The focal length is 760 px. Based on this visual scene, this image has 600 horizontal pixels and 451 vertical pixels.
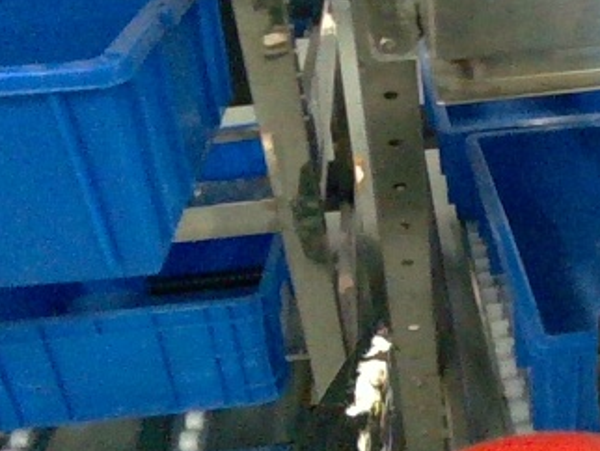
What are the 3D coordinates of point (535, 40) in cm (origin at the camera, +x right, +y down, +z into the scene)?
(14.2, -11.3, 43.9)

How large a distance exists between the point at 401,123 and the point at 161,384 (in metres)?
0.514

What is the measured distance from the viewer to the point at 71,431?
1.250m

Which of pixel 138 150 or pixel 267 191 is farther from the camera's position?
pixel 267 191

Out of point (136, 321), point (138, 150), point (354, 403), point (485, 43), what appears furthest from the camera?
point (136, 321)

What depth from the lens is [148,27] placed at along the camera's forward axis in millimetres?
540

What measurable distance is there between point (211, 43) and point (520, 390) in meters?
0.515

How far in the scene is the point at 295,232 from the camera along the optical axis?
695 millimetres

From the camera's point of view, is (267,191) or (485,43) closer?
(485,43)

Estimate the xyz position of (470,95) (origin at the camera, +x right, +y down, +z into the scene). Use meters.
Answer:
(0.108, -0.082, 0.468)

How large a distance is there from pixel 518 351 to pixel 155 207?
1.535 ft

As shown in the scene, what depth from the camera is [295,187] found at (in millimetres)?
662

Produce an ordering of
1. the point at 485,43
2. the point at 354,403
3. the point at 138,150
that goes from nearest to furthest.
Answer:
the point at 354,403 → the point at 485,43 → the point at 138,150

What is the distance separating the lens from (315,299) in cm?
75.2

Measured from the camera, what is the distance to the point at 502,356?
2.995 ft

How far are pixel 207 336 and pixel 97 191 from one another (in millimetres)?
449

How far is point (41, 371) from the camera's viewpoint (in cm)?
98.5

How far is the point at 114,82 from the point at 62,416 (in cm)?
65.6

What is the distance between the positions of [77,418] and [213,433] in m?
0.166

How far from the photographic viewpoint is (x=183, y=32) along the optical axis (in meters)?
0.647

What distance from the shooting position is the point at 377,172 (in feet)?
2.250

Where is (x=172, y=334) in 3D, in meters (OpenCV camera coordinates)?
(-0.147, 0.128, 0.950)

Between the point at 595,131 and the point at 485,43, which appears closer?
the point at 485,43
